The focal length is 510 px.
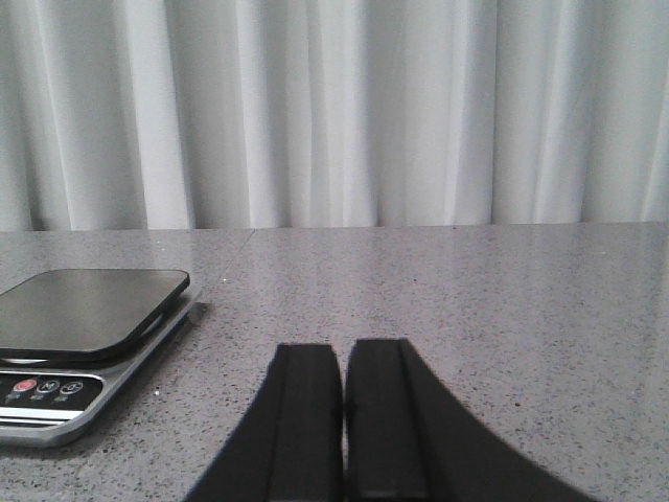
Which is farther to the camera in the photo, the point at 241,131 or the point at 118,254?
the point at 241,131

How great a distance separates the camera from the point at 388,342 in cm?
10.5

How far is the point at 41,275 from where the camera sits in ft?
1.482

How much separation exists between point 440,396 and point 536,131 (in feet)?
2.282

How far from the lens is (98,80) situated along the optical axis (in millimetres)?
724

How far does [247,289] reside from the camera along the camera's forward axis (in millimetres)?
511

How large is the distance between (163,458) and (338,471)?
0.249m

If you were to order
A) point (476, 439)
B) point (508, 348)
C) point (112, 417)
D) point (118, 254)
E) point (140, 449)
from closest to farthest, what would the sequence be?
point (476, 439) < point (140, 449) < point (112, 417) < point (508, 348) < point (118, 254)

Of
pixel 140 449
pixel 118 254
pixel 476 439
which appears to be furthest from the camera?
pixel 118 254

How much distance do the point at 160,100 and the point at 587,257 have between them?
575 millimetres

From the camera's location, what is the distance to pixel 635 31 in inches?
25.89

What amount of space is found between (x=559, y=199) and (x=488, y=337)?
1.291 feet

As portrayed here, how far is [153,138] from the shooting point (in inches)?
28.59

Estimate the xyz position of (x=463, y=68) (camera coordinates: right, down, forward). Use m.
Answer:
(0.172, -0.222, 0.674)

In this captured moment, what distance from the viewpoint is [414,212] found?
75.4 cm

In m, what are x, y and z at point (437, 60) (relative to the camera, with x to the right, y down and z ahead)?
(0.141, -0.237, 0.685)

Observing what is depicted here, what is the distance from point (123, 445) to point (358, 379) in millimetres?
254

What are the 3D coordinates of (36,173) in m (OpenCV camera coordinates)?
(-0.440, -0.098, 0.774)

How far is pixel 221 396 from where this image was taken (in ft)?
1.102

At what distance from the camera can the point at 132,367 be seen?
332mm

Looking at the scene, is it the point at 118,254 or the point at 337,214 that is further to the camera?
the point at 337,214

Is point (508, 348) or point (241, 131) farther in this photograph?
point (241, 131)

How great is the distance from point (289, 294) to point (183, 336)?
116 mm
